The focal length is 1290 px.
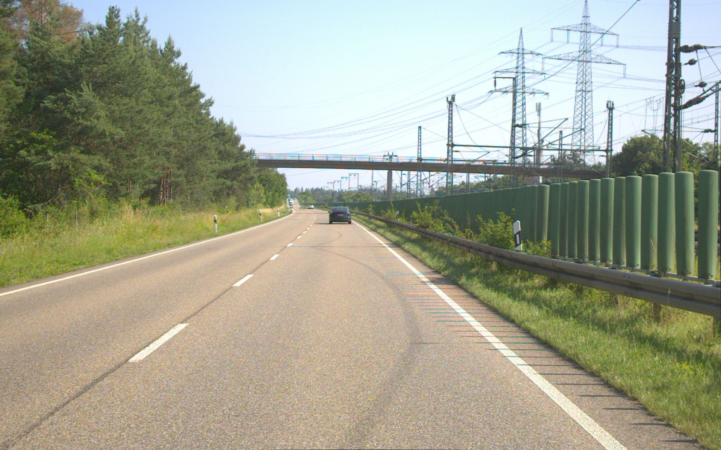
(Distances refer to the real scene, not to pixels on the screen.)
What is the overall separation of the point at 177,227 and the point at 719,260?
48042 millimetres

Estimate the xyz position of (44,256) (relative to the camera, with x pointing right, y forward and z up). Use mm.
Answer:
(-8220, 33779, -940)

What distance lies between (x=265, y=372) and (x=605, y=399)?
3183 mm

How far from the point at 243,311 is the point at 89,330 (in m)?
3.31

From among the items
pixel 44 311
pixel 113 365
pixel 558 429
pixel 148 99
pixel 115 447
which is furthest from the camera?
pixel 148 99

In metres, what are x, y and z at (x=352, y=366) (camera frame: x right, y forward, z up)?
(-0.05, 12.20, -1.38)

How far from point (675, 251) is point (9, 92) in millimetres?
33980

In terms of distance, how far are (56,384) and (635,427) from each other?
4896mm

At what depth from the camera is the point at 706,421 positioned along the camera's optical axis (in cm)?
899

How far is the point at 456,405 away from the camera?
10.1 metres

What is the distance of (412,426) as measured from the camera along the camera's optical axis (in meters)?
8.95

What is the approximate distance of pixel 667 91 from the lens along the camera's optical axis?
48.5m

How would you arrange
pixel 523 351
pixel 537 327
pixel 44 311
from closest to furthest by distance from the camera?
pixel 523 351
pixel 537 327
pixel 44 311

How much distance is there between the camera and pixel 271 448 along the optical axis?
8.07 meters

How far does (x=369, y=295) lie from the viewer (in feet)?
70.5

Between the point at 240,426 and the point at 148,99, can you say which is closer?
the point at 240,426

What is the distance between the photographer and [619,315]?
16.4 metres

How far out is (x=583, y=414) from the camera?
9.52 m

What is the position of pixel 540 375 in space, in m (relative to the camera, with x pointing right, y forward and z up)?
(1.66, 11.64, -1.40)

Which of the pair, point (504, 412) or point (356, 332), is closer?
point (504, 412)

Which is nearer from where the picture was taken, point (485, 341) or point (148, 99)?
point (485, 341)

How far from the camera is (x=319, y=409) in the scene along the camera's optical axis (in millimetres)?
9744

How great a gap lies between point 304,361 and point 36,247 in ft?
76.5
